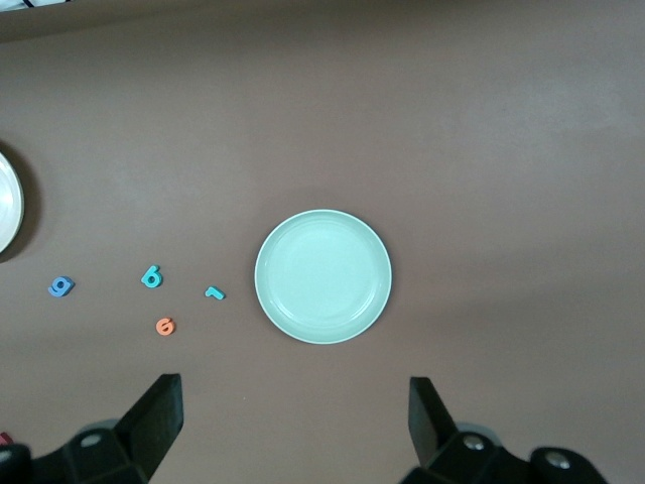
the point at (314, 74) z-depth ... 56.8 centimetres.
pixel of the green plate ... (323, 275)
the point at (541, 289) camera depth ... 59.3 centimetres.
